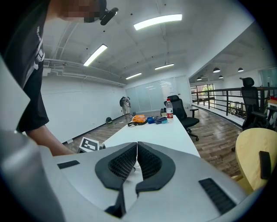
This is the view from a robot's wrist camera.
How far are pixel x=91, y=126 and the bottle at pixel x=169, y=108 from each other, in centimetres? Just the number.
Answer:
395.6
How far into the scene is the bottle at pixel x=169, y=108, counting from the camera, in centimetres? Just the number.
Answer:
60.2
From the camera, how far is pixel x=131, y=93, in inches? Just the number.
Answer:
233.8
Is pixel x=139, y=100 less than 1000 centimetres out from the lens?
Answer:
Yes.
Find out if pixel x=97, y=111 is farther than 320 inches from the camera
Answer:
No.
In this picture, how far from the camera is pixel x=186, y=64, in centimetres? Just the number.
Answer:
358.0
